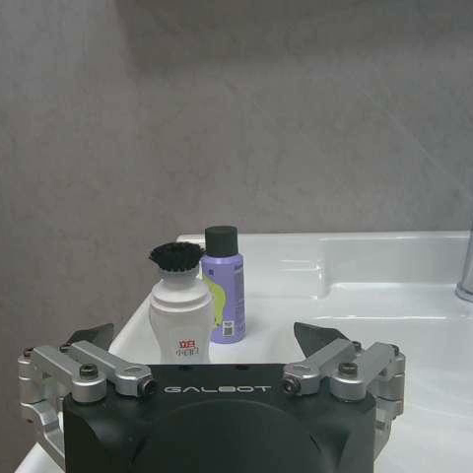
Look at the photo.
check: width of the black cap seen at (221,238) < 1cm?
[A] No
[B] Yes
A
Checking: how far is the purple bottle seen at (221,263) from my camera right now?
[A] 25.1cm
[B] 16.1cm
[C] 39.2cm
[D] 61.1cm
C
